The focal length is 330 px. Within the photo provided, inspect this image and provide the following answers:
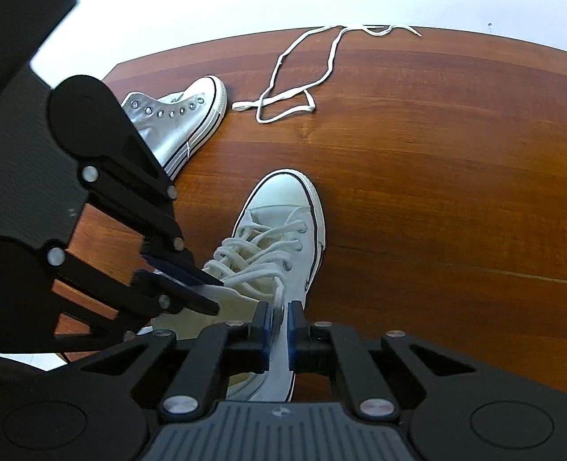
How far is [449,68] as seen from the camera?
41.7cm

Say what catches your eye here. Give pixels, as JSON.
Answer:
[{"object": "loose white lace", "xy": [294, 92]}]

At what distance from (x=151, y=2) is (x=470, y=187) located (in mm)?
770

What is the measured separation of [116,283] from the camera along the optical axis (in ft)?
0.429

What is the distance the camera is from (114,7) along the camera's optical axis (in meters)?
0.636

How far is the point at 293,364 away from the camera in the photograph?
101 millimetres

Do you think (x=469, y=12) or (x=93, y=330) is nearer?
(x=93, y=330)

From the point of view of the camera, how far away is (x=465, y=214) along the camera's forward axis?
29.7 centimetres

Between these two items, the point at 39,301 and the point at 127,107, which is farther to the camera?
the point at 127,107

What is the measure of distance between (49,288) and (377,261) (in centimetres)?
26.3

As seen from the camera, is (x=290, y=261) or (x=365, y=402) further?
(x=290, y=261)

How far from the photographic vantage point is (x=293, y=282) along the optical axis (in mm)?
240

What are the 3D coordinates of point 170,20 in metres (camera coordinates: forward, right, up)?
(0.654, -0.269, 0.505)

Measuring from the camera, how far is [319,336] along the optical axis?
0.107 metres

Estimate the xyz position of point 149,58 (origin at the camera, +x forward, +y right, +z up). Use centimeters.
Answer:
(74.2, -34.8, 45.2)

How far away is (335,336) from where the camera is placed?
0.097 m

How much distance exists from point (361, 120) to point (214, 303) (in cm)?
31.2

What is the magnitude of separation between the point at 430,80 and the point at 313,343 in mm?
447
